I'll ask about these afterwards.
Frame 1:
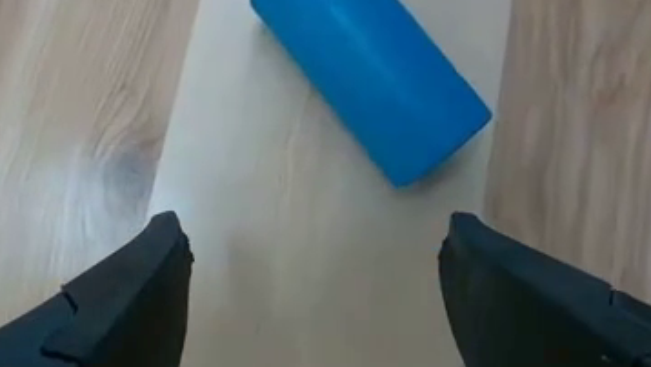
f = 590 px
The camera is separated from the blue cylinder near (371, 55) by 5.4 inches.
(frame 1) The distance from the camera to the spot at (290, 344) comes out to 6.0 inches.
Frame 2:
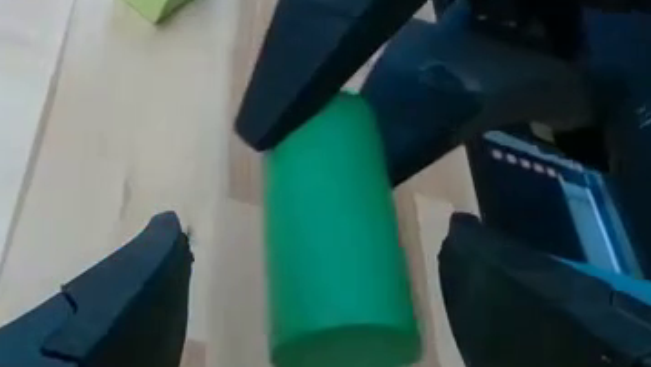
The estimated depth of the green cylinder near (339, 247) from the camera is 4.7 inches.
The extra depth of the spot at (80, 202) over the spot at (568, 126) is 2.4 inches.
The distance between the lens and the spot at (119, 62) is 11.7 inches.
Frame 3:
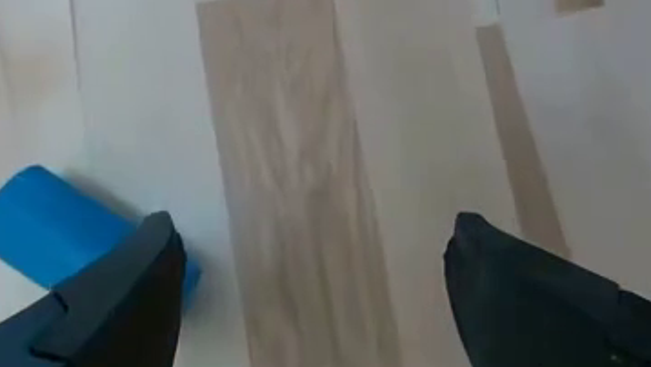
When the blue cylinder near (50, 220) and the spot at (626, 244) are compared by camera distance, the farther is the spot at (626, 244).
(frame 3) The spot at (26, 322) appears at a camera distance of 2.5 inches.
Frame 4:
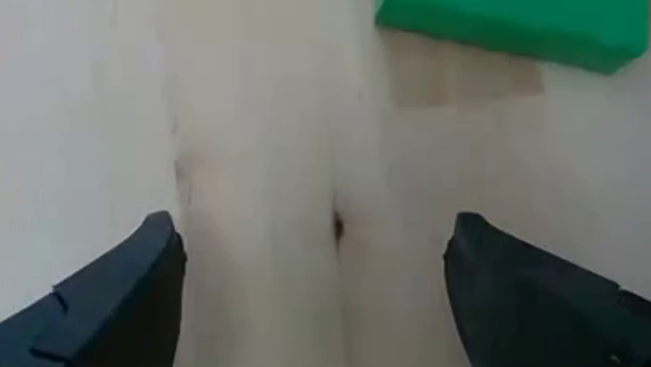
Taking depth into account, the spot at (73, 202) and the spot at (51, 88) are 1.0 inches apart.
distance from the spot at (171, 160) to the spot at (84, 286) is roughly 2.1 inches
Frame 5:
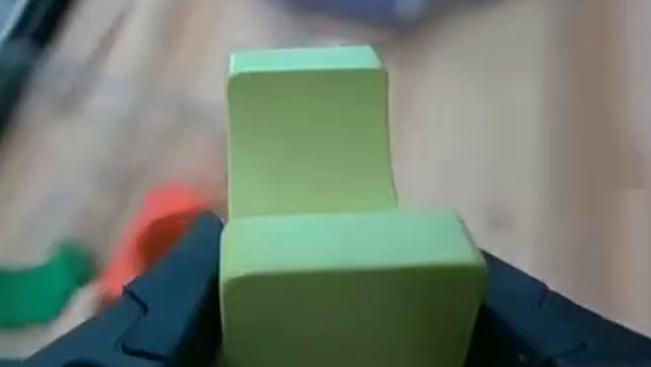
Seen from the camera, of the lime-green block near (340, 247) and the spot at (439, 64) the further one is the spot at (439, 64).
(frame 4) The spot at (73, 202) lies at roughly 4.7 inches from the camera.
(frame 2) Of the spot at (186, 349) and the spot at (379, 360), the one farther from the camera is the spot at (186, 349).
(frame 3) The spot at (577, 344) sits 2.9 inches from the camera.
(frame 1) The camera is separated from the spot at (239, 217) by 6.0 inches.
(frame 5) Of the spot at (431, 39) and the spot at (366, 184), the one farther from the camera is the spot at (431, 39).
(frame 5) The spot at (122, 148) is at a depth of 13.7 inches.
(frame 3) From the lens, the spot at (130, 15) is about 7.6 inches away.
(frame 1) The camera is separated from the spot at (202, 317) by 5.9 inches.
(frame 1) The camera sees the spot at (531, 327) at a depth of 3.2 inches.
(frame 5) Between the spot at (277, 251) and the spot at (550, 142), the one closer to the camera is the spot at (277, 251).
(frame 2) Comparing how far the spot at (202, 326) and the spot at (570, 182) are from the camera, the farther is the spot at (570, 182).
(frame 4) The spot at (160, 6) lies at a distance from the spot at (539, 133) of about 3.7 inches.
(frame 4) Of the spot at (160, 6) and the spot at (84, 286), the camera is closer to the spot at (84, 286).
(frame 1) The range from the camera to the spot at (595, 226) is 6.6 inches.
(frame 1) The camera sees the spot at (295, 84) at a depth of 6.3 inches.
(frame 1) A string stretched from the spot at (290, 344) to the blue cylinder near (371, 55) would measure 2.9 inches.
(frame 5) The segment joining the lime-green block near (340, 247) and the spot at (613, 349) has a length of 1.2 inches.
